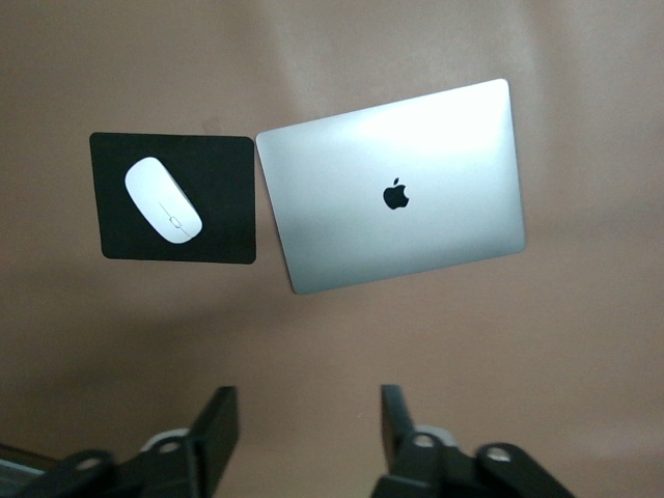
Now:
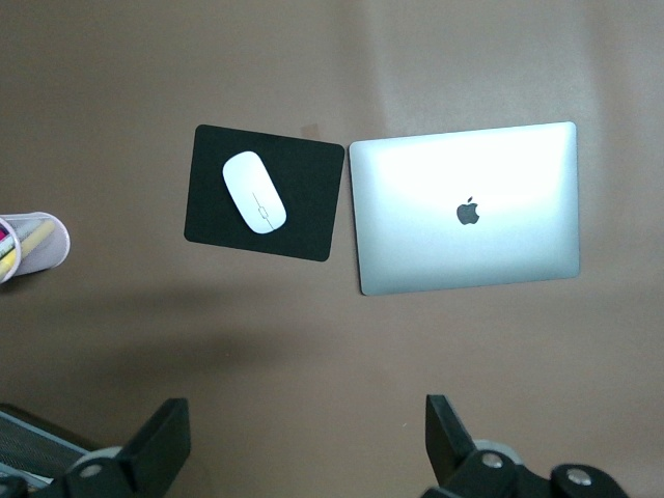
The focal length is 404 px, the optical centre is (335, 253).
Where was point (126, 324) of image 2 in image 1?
[64, 347]
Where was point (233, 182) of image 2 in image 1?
[138, 193]
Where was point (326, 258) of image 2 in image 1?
[253, 261]
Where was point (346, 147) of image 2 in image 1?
[253, 139]
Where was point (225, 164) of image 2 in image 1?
[127, 174]
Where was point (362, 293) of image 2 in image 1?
[295, 292]
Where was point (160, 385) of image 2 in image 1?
[111, 401]
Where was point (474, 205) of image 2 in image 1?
[401, 187]
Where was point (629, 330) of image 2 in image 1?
[584, 299]
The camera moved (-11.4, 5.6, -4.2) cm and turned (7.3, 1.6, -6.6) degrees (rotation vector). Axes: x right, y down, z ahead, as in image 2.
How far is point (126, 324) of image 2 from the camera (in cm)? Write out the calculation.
In image 1: (64, 347)
Lens distortion: small
Without the rotation = (64, 347) rotated by (-7.3, -1.6, 6.6) degrees = (25, 371)
Disparity in x = 25 − 126 = -101 px
Pixels from centre = 25 − 335 = -310 px
Depth = (focal length × move right − pixels from centre × move ahead) ÷ disparity = (404 × (-11.4) − (-310) × (-4.2)) ÷ (-101) = (-4605.6 − 1302) ÷ (-101) = -5907.6 ÷ (-101) = 58.5 cm
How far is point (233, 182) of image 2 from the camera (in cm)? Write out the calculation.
In image 1: (138, 193)
Lens distortion: small
Without the rotation = (138, 193) rotated by (-7.3, -1.6, 6.6) degrees = (132, 222)
Disparity in x = 132 − 233 = -101 px
Pixels from centre = 132 − 335 = -203 px
Depth = (focal length × move right − pixels from centre × move ahead) ÷ disparity = (404 × (-11.4) − (-203) × (-4.2)) ÷ (-101) = (-4605.6 − 852.6) ÷ (-101) = -5458.2 ÷ (-101) = 54.0 cm
